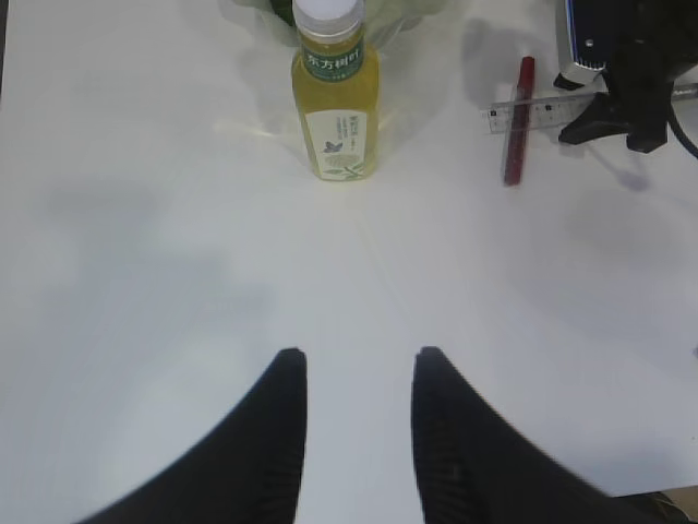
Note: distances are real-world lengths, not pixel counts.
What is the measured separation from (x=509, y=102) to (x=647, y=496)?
34.7cm

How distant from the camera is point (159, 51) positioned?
0.535 m

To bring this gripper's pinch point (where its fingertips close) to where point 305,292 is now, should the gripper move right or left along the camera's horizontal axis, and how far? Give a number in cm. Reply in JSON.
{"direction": "left", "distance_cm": 4.0}

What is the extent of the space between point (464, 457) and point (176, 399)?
40.8 centimetres

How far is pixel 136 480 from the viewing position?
0.424 metres

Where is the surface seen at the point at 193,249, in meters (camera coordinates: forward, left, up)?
(0.476, 0.138, -0.005)

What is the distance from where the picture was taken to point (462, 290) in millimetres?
458

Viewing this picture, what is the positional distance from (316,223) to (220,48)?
0.681ft

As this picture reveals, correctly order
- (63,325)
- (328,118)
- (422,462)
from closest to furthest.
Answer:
(422,462) < (328,118) < (63,325)

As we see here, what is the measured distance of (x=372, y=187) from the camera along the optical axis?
1.600 feet

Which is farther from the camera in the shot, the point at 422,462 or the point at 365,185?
the point at 365,185

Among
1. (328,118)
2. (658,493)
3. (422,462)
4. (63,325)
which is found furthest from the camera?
(63,325)

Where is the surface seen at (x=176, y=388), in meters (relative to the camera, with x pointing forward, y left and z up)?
(0.443, 0.142, -0.118)

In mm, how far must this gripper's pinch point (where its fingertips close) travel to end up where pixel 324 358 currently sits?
332

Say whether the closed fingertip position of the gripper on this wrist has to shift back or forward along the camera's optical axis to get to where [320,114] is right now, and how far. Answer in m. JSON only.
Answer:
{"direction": "forward", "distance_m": 0.252}

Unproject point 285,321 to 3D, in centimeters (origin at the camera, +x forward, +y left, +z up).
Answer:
(45.5, 5.5, -6.6)

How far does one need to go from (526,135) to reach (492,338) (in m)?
0.188

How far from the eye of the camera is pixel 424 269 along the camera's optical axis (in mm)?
464

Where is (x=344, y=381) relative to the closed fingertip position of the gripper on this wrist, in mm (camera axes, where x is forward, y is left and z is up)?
(319, 7, -81)

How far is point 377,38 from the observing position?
524 millimetres

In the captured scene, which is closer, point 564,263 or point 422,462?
point 422,462

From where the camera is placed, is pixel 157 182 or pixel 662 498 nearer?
pixel 662 498

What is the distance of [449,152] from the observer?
495mm

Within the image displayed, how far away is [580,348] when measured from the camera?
441 mm

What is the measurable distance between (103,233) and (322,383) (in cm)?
23.8

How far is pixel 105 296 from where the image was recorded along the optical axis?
46.6 centimetres

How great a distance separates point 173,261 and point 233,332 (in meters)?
0.084
